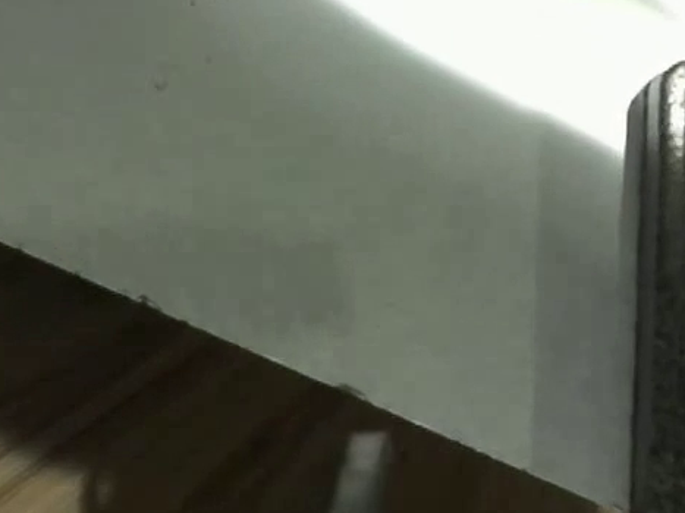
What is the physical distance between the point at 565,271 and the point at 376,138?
2.39 inches

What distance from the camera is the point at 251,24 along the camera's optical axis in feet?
0.97

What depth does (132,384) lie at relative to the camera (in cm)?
61.4

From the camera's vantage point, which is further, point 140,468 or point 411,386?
point 140,468

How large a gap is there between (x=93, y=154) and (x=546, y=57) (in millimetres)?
123

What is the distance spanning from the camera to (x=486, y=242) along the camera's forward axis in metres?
0.28

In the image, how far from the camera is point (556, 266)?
10.89 inches

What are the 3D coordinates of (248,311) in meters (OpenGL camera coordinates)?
(-0.024, -0.015, -0.292)

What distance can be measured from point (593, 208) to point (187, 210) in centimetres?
10.8

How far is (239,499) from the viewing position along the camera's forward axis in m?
0.55

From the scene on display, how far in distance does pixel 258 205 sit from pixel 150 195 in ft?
0.10

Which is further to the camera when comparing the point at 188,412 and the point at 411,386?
the point at 188,412

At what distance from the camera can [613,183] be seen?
0.897 ft

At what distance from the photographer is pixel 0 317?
63.2 centimetres

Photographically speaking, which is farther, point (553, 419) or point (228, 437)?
point (228, 437)

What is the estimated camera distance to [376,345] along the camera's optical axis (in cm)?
28.5

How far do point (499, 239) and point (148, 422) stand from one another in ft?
1.14

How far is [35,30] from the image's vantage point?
30.9cm

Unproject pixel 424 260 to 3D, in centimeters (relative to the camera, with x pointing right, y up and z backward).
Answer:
(2.2, -0.1, -28.4)

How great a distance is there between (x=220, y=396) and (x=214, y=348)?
61mm

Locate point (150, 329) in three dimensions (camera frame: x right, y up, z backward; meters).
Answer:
(-0.117, -0.046, -0.688)
